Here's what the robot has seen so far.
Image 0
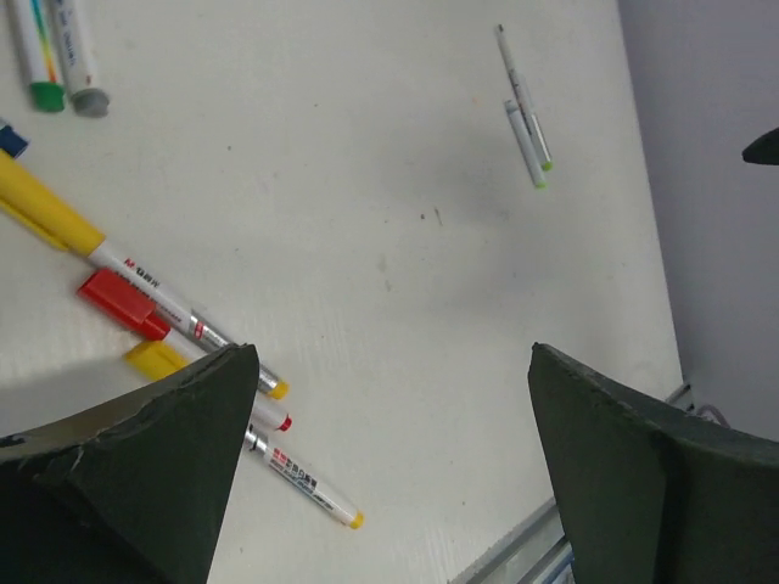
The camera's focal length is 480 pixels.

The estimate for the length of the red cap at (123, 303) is 3.4 cm.
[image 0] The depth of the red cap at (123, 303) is 17.6 cm.
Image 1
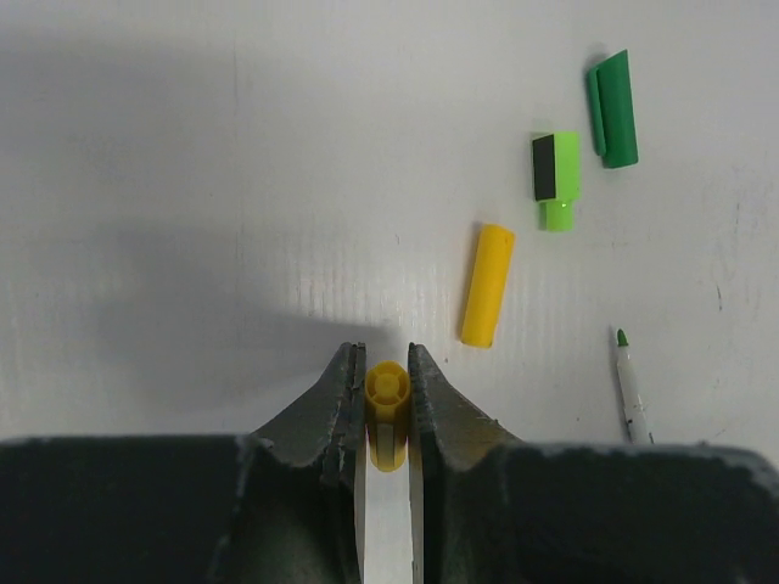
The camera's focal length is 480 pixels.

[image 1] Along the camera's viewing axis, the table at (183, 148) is 12.8 cm out.
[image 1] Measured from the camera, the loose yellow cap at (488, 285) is 15.9 cm away.
